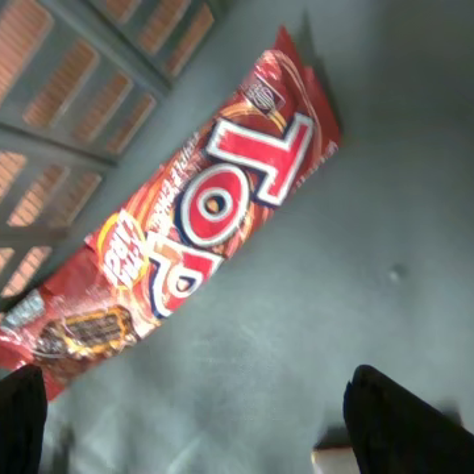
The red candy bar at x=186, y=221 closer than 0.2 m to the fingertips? yes
